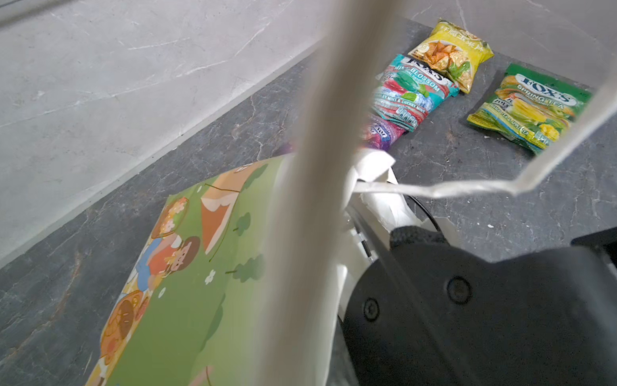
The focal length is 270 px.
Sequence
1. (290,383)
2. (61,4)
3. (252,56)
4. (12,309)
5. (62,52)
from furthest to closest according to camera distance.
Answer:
1. (252,56)
2. (12,309)
3. (62,52)
4. (61,4)
5. (290,383)

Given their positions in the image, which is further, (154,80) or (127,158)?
(127,158)

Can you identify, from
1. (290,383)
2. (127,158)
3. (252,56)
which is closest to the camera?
(290,383)

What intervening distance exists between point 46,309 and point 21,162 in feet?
0.569

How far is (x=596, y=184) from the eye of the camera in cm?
36.2

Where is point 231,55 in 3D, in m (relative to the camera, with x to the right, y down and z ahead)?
(-0.139, -0.235, 0.474)

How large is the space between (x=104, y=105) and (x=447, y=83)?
0.545 m

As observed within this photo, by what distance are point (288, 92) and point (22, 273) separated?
0.453 meters

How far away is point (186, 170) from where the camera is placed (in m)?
0.428

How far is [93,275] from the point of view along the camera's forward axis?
0.356 m

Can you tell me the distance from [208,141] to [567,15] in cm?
69.7

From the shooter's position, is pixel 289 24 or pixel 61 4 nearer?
pixel 61 4

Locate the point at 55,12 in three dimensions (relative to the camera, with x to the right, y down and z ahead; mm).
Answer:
(-282, -189, 293)

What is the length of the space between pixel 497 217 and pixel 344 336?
36.4 centimetres

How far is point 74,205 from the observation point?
0.412 metres

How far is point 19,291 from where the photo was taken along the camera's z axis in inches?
13.92

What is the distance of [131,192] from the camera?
1.361 ft

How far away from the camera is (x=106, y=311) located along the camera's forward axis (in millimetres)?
334

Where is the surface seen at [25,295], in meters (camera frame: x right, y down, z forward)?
(-0.345, 0.116, 0.350)

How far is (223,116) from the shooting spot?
0.483m

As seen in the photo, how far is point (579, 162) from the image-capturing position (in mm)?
382

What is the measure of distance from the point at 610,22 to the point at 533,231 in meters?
0.417

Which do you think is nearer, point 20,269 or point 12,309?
point 12,309
